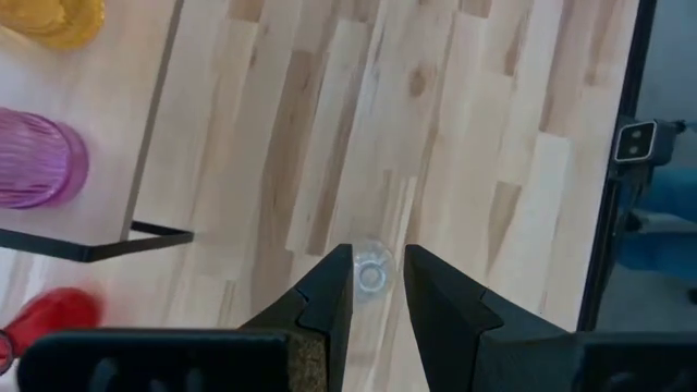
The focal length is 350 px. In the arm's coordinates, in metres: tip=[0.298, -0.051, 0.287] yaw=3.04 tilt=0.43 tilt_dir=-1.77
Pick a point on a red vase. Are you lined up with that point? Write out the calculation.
Red vase: at (61, 309)
Going straight down, the gripper lands at: (348, 236)
Gap right in the image ≈ -0.285 m
Gap up in the image ≈ -0.070 m
Image right, in the arm's axes = (cos(yaw), sin(yaw)) = (cos(3.04), sin(3.04)) = (-0.995, 0.101)
Image up, in the arm's axes = (-sin(yaw), cos(yaw)) = (-0.101, -0.995)
Move = gap right × image right + gap up × image up = -0.285 × (-0.995, 0.101) + (-0.070) × (-0.101, -0.995) = (0.291, 0.041) m
New position = tip + move = (0.298, -0.051) + (0.291, 0.041) = (0.589, -0.010) m
Distance to move = √(0.291² + 0.041²) = 0.294 m
Lined up (within 0.02 m)? 0.294 ≥ 0.02, so no
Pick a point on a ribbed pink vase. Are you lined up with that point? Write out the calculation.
Ribbed pink vase: at (45, 162)
Going straight down, the gripper lands at: (348, 236)
Gap right in the image ≈ -0.193 m
Gap up in the image ≈ 0.050 m
Image right, in the arm's axes = (cos(yaw), sin(yaw)) = (cos(3.04), sin(3.04)) = (-0.995, 0.101)
Image up, in the arm's axes = (-sin(yaw), cos(yaw)) = (-0.101, -0.995)
Move = gap right × image right + gap up × image up = -0.193 × (-0.995, 0.101) + 0.050 × (-0.101, -0.995) = (0.187, -0.069) m
New position = tip + move = (0.298, -0.051) + (0.187, -0.069) = (0.485, -0.120) m
Distance to move = √(0.187² + (-0.069)²) = 0.199 m
Lined up (within 0.02 m)? 0.199 ≥ 0.02, so no
